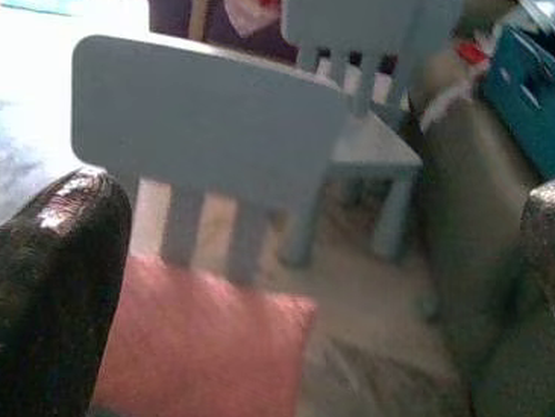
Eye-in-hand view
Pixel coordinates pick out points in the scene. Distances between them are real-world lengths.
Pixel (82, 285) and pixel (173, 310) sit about 67.9 cm from each other.
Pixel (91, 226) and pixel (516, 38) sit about 139.0 cm from each other.
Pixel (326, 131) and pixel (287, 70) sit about 9.2 cm from each other.
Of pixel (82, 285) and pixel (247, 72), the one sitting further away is pixel (247, 72).
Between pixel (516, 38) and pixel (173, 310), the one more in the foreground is pixel (173, 310).
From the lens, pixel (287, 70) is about 76.4 cm away.
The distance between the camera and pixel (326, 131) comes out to 78.1 cm.
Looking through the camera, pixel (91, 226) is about 8.4 cm away.
